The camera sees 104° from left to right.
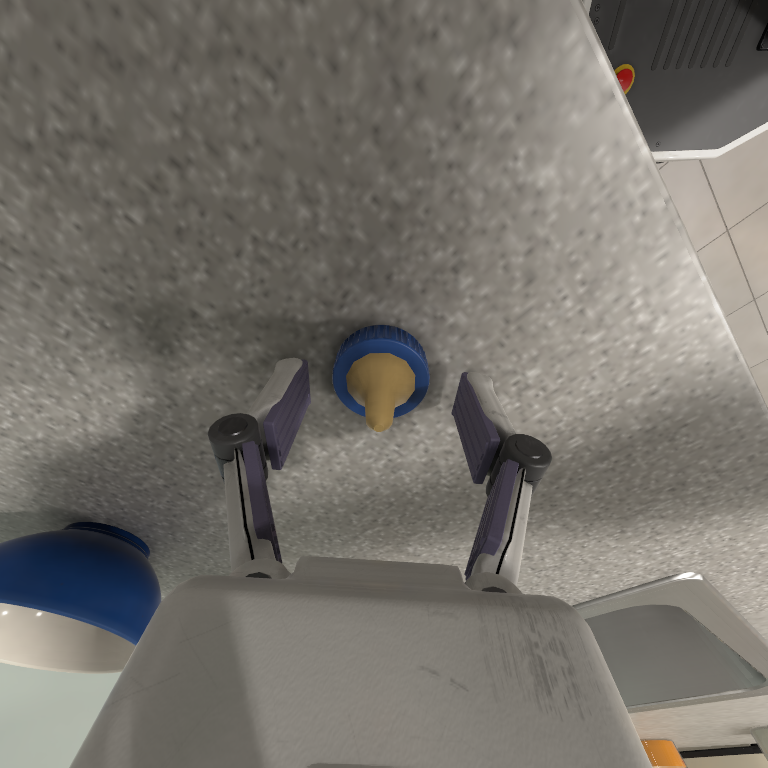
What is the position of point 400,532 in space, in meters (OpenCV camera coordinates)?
(0.014, 0.122, 0.247)

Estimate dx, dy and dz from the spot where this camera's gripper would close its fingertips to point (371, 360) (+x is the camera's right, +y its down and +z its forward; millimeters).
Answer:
(-5, -17, -1)

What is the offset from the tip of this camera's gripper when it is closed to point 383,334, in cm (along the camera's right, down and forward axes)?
(0.0, -2.9, 0.0)

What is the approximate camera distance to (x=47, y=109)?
0.10m

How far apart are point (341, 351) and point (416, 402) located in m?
0.04

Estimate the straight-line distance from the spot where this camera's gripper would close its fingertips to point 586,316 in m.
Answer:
0.10

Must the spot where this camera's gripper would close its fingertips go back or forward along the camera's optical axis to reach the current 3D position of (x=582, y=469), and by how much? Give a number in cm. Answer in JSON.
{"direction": "forward", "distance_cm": 6.5}

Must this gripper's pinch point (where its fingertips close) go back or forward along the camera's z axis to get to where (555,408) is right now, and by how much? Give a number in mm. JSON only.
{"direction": "forward", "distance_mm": 36}

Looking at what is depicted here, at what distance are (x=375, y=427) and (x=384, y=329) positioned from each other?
0.158 ft

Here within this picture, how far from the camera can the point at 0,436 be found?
192 mm

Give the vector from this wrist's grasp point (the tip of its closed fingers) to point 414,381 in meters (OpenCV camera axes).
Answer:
(0.015, -0.008, 0.008)

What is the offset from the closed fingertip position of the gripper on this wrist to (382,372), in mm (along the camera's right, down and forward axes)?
(0, -12, -4)

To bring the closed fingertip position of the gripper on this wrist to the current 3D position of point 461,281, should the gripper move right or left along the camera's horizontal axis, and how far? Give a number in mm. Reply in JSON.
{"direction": "right", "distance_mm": 35}

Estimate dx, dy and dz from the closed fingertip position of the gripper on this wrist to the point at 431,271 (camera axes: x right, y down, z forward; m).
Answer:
(0.021, -0.056, -0.005)

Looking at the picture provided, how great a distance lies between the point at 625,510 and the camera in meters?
0.23

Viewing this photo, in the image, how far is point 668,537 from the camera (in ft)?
0.80

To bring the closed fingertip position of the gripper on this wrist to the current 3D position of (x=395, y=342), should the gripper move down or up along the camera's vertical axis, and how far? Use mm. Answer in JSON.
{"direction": "up", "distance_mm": 25}

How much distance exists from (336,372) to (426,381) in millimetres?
43

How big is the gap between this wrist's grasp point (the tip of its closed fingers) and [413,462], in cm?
8.1

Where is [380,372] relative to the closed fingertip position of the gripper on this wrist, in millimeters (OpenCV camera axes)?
(-1, -12, -4)
